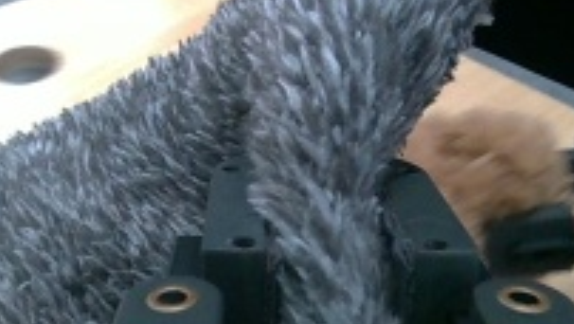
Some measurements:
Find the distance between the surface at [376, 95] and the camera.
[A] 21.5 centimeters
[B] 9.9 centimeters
B
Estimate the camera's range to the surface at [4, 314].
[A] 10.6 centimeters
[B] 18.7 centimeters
A
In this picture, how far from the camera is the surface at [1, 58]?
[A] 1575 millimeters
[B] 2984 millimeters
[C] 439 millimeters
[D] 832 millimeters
C
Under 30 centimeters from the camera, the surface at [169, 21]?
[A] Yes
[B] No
B
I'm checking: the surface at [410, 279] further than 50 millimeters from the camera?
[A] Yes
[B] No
A
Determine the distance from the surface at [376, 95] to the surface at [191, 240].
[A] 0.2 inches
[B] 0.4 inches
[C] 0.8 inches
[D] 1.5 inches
D
